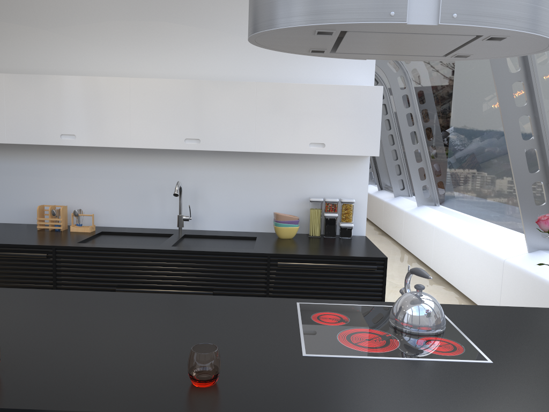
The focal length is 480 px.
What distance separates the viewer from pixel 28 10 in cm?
379

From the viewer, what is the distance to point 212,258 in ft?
10.5

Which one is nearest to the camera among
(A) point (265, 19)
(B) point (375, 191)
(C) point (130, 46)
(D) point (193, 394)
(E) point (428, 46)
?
(D) point (193, 394)

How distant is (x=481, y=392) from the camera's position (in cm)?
140

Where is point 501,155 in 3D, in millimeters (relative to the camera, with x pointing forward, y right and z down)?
(5003, 2389, -533)

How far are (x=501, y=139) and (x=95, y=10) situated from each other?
4034 millimetres

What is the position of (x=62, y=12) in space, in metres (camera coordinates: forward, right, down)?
(3.79, -1.69, -1.54)

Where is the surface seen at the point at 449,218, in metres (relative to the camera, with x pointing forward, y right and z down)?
(6.39, 2.35, 0.16)

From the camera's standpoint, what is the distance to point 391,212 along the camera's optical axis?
862 centimetres

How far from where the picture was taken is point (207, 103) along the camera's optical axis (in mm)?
3525

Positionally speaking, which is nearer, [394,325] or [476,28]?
[476,28]

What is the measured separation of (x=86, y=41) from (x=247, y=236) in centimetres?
203

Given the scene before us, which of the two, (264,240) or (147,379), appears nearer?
(147,379)

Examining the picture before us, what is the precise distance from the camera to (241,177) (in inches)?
155

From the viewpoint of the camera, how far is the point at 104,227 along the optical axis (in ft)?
13.0

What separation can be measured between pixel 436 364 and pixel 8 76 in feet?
11.5

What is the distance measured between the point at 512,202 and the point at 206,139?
3395 millimetres

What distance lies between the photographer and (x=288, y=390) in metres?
1.37

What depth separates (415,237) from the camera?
23.1 ft

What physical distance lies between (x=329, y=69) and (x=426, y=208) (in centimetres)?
424

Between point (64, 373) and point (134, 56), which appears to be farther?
point (134, 56)

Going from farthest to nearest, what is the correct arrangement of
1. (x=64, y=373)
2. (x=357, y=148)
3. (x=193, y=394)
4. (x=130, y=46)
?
(x=130, y=46) → (x=357, y=148) → (x=64, y=373) → (x=193, y=394)

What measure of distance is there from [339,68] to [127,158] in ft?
6.15
